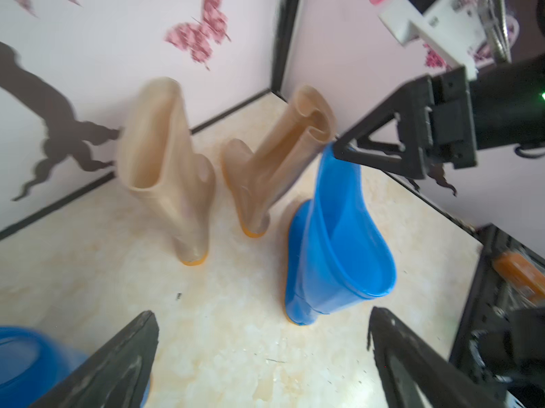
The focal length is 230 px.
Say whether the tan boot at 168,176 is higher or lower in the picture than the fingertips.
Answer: In the picture, the tan boot at 168,176 appears higher than the fingertips.
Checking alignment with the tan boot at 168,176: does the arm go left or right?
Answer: I'd say left.
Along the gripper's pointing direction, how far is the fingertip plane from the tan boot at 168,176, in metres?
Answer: The tan boot at 168,176 is 0.138m ahead.
